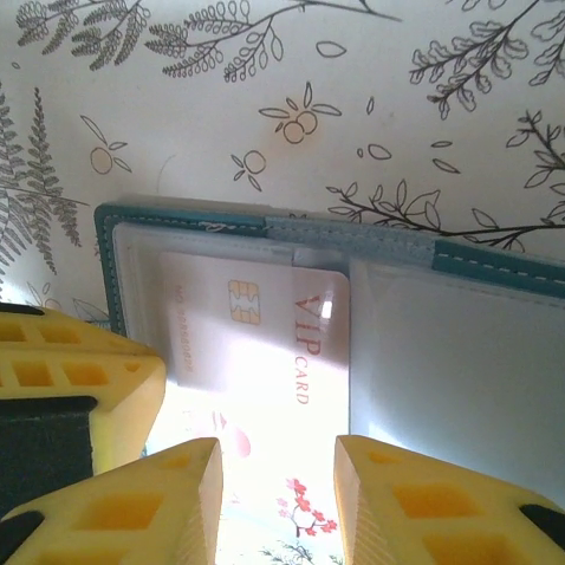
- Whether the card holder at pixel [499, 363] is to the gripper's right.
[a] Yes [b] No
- [a] Yes
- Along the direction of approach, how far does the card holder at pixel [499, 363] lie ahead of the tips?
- 0.009 meters
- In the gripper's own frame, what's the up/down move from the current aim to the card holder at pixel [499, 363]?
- 0.016 meters up
